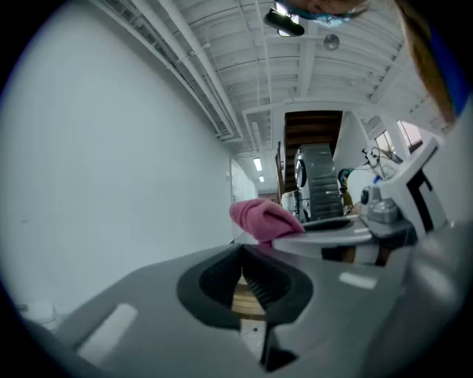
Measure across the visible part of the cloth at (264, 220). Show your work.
Physical size ≈ 4.1 cm
Edges: (252, 236), (278, 204)
Apparent size = √((278 - 252)² + (236 - 204)²) = 41 px
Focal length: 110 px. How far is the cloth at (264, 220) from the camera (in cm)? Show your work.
Distance = focal length · physical size / apparent size = 110 · 4.1 / 41 = 11.0 cm
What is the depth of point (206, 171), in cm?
159.0
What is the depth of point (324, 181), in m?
1.312
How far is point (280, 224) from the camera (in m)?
0.108
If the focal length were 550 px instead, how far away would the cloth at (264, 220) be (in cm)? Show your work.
Distance = focal length · physical size / apparent size = 550 · 4.1 / 41 = 55.0 cm
